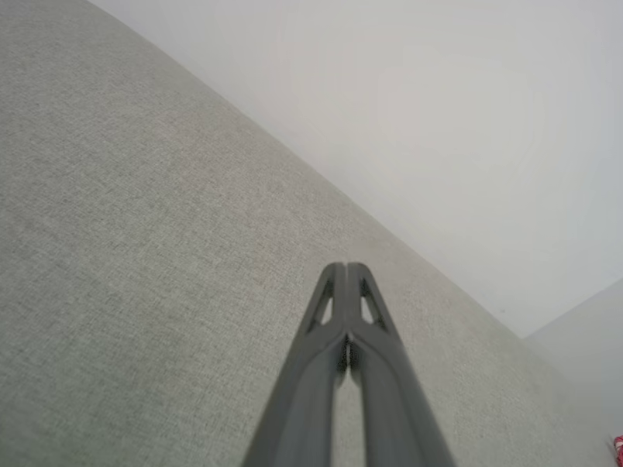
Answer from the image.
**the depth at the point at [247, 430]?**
8.1 in

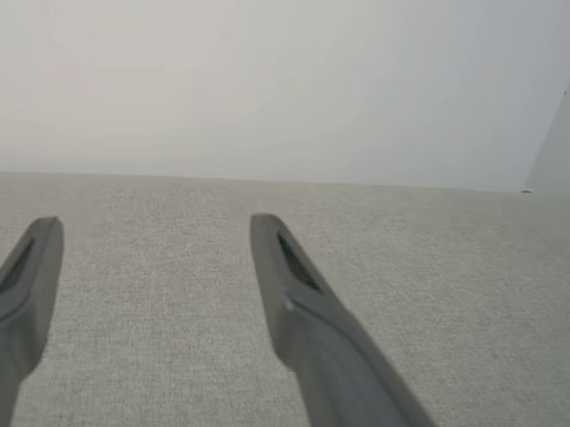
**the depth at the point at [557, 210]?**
21.5 in

